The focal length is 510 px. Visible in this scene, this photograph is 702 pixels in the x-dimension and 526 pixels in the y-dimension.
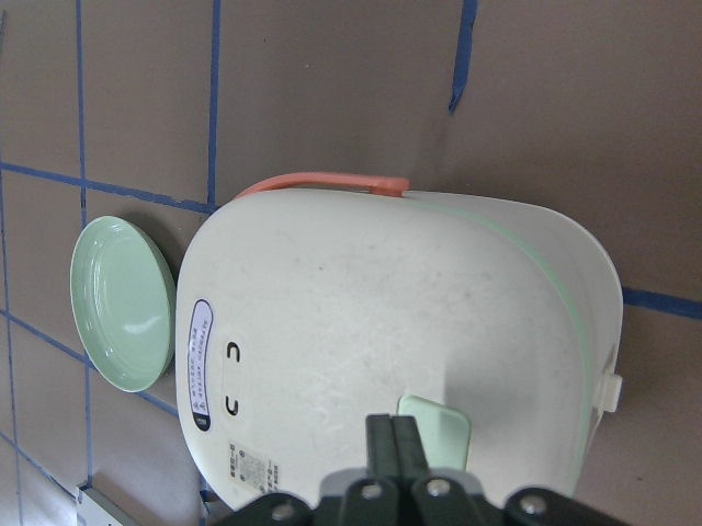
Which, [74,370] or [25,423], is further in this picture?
[25,423]

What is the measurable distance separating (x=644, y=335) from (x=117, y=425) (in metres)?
0.62

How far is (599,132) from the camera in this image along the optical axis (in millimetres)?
291

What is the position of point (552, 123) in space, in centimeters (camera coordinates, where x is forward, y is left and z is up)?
(30.5, -11.7, 8.2)

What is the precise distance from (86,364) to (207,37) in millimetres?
465

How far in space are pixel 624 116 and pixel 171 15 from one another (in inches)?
16.45

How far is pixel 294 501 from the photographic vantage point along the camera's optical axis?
11.1 centimetres

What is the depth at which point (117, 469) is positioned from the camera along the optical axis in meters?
0.66

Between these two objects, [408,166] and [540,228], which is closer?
[540,228]

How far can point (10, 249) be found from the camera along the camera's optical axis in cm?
76.7

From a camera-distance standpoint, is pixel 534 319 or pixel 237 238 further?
pixel 237 238

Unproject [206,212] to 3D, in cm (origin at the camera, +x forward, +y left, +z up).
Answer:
(49.6, 14.7, 4.7)

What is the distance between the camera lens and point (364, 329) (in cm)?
17.5

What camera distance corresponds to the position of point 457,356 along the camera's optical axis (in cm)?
15.9

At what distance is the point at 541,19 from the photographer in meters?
0.30

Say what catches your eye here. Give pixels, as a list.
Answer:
- button (444, 426)

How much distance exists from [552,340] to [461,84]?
8.95 inches

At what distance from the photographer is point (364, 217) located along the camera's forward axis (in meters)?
0.18
